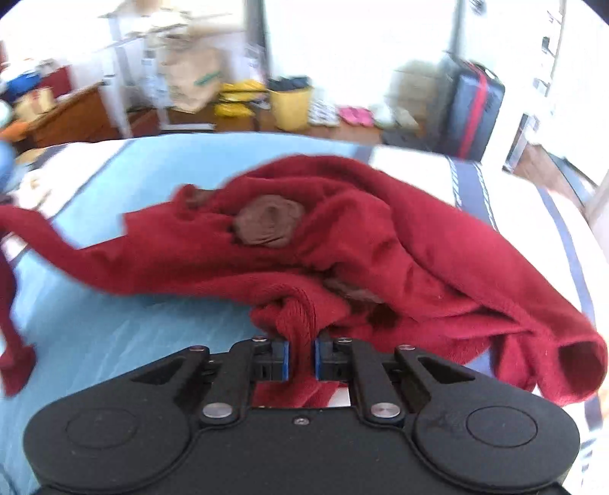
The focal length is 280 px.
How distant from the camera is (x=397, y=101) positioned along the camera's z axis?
151.9cm

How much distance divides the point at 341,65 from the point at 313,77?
0.186 m

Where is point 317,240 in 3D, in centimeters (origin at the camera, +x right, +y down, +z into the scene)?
(0.9, -1.4, 16.4)

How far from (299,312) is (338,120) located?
5.209 feet

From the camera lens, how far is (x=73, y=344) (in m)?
0.225

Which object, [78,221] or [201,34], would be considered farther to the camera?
[201,34]

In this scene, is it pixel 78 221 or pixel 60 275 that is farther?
pixel 78 221

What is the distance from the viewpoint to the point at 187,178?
0.394 metres

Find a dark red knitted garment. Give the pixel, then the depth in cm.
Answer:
[380,243], 15.8 cm

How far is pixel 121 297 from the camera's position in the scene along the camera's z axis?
0.860 feet

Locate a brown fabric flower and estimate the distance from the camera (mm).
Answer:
(268,221), 180 mm

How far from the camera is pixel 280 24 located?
1.196 m

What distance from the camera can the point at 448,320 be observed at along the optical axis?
0.534 ft

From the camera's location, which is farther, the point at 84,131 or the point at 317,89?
the point at 317,89

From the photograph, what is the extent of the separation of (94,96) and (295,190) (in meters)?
1.403

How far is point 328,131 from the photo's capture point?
141.5 centimetres

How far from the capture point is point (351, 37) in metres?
1.235

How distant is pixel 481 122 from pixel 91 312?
117.5 centimetres

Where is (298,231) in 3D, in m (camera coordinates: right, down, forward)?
(-0.002, -0.021, 0.171)
